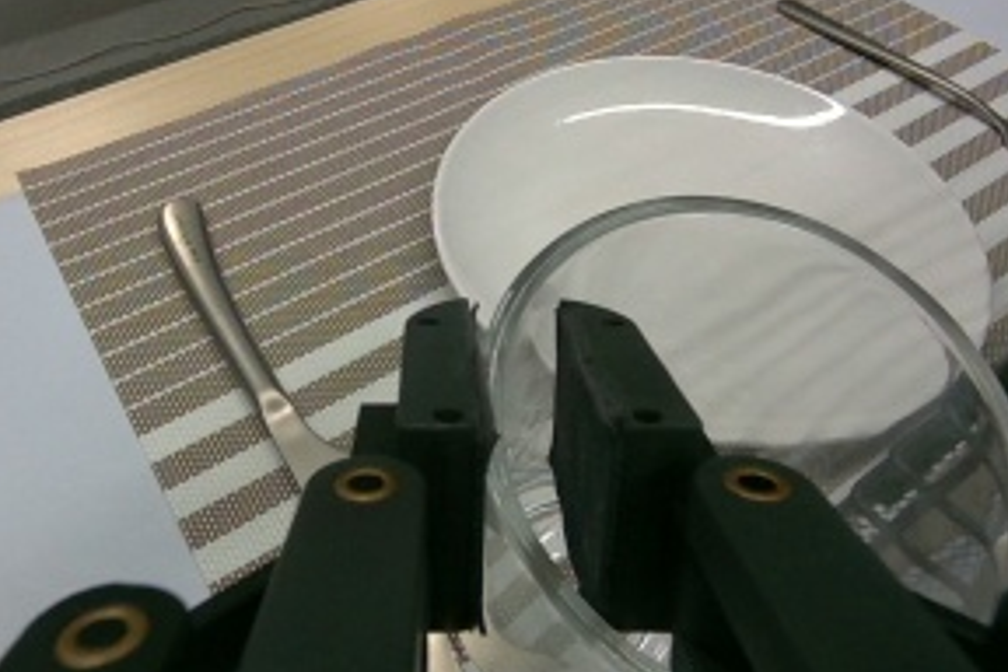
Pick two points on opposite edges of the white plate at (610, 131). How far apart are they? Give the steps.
Real size ≈ 20.1 cm
Edge pixels: (437, 182), (961, 208)
Size in the image = √((961 − 437)² + (208 − 182)²) = 525 px
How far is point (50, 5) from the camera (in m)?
1.67
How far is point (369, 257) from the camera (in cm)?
29.1
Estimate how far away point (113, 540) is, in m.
0.22
